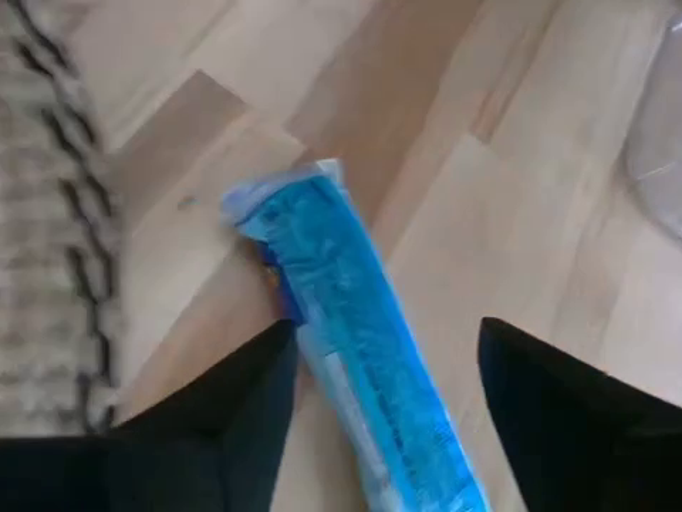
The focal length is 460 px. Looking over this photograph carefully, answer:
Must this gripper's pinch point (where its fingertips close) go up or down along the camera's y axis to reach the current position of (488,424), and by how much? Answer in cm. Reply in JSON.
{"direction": "down", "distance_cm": 3.7}

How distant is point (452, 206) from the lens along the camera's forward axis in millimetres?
171

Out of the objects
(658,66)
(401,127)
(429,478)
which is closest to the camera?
(429,478)

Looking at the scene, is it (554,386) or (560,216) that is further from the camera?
(560,216)

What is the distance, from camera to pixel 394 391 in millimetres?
125

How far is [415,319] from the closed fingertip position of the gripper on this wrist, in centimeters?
4.7

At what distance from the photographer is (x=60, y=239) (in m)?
0.12

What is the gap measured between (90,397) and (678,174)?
25.6 centimetres

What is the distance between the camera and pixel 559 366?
0.08 meters

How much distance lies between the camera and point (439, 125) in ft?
0.59

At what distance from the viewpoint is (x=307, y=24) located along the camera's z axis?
0.567 ft

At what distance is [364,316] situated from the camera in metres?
0.13

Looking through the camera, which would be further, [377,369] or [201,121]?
[201,121]

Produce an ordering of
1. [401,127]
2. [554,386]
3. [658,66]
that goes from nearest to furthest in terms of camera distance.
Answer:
1. [554,386]
2. [401,127]
3. [658,66]

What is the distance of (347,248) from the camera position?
129mm

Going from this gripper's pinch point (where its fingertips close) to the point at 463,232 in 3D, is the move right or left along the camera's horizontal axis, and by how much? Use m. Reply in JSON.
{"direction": "right", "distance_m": 0.034}

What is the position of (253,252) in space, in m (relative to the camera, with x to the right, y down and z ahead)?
(-0.027, -0.001, 0.142)

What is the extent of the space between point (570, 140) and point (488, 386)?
0.15 meters

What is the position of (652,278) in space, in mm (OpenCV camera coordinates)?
(132, 9, 193)

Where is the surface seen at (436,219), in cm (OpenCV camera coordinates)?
(3.5, -1.3, 16.7)

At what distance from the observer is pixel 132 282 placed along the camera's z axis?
0.13 metres

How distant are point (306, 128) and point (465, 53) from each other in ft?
0.28

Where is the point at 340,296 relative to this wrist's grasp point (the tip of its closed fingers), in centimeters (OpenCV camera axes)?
(-1.1, -0.8, 1.7)

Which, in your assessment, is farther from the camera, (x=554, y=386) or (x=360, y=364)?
(x=360, y=364)

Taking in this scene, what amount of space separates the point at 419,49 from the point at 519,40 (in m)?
0.06

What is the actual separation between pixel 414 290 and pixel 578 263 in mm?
75

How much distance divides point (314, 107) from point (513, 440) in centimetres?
12.4
